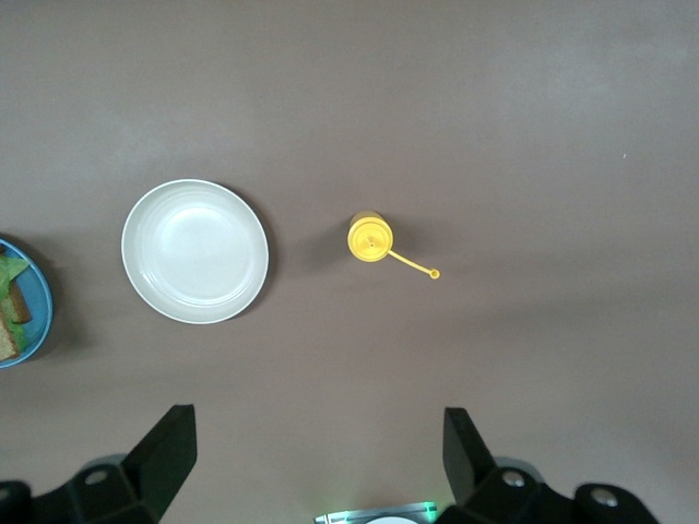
(1) How far back from the lens is the yellow squeeze bottle @ x=369, y=238?
[A] 231mm [B] 438mm [C] 831mm
Solution: B
(2) Checking: how far is the spot at pixel x=80, y=186 from my camera right now?
[A] 574mm [B] 204mm [C] 342mm [D] 964mm
Solution: A
(3) Depth to the beige-white round plate @ x=196, y=251, please.
[A] 281mm [B] 584mm [C] 135mm
Solution: B
(4) I'd like the distance from the camera to the spot at pixel x=573, y=85.
[A] 386mm [B] 546mm
Solution: B
(5) Judging from the image, how far is the beige-white round plate @ x=196, y=251 from the yellow squeeze bottle @ x=369, y=238?
[A] 77mm [B] 180mm [C] 117mm [D] 276mm
Solution: D
(6) Could you estimate how far the spot at pixel x=567, y=209 is from the camera?
[A] 577mm [B] 1439mm [C] 2273mm [D] 911mm
Solution: A
